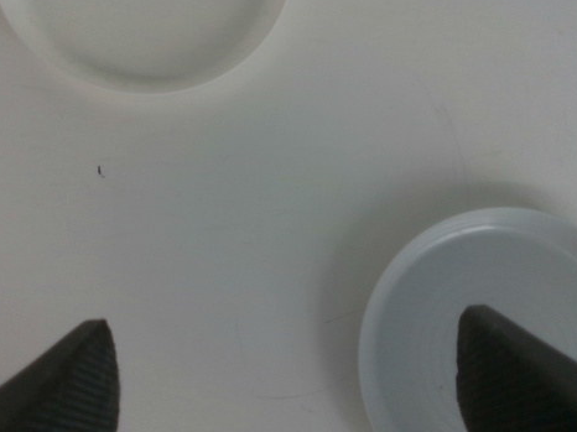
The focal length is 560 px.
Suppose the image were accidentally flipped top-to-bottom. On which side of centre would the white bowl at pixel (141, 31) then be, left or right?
left

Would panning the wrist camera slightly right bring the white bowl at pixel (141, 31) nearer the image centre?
no

